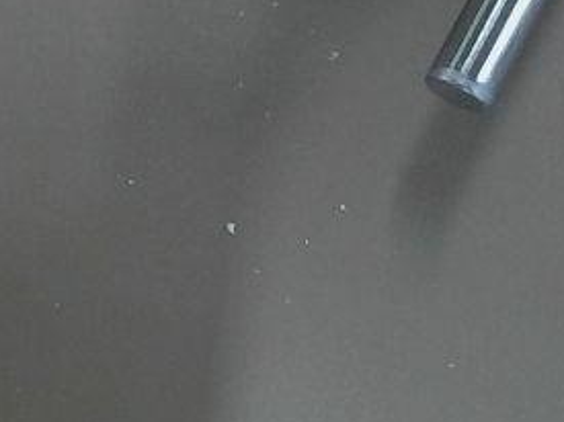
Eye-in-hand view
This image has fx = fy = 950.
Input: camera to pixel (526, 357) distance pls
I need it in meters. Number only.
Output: 0.313
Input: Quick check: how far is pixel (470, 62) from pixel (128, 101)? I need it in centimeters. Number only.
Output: 11.7
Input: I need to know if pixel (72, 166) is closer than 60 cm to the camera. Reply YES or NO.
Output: YES.
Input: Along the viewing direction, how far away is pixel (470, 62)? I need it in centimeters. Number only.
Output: 25.3
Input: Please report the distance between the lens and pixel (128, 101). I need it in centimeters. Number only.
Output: 31.2
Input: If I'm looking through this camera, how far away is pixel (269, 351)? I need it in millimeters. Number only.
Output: 314
